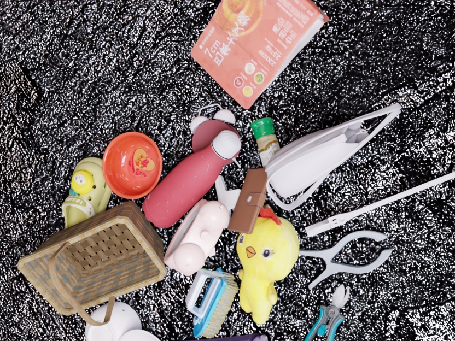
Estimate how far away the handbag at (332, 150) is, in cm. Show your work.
Edge pixels: (283, 208), (395, 103)
Actual size across the view ≈ 24.2 cm
Apparent size = sqrt((395 - 283)^2 + (208 - 103)^2) = 154 px
Focal length ≈ 500 px
Depth = focal length * actual size / apparent size = 500 * 24.2 / 154 = 78.6 cm
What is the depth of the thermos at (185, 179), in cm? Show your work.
Edge pixels: (237, 134), (149, 221)
Actual size across the view ≈ 22.2 cm
Apparent size = sqrt((237 - 149)^2 + (221 - 134)^2) = 124 px
Depth = focal length * actual size / apparent size = 500 * 22.2 / 124 = 89.5 cm
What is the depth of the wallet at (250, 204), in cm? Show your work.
Edge pixels: (262, 168), (240, 233)
Actual size across the view ≈ 12.1 cm
Apparent size = sqrt((262 - 240)^2 + (233 - 168)^2) = 69 px
Depth = focal length * actual size / apparent size = 500 * 12.1 / 69 = 87.7 cm
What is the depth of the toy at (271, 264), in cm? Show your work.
Edge pixels: (286, 219), (242, 309)
Actual size across the view ≈ 17.6 cm
Apparent size = sqrt((286 - 242)^2 + (309 - 219)^2) = 100 px
Depth = focal length * actual size / apparent size = 500 * 17.6 / 100 = 88.0 cm
